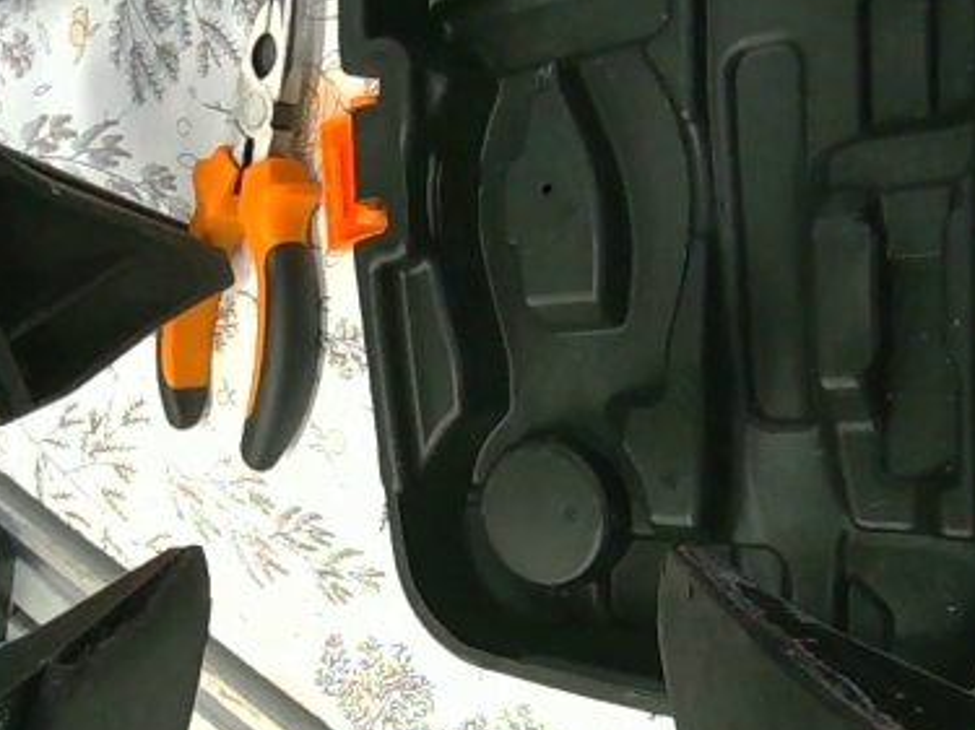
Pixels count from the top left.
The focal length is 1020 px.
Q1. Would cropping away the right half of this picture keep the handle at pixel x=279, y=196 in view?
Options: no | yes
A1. yes

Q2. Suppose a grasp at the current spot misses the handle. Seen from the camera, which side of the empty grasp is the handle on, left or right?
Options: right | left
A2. left

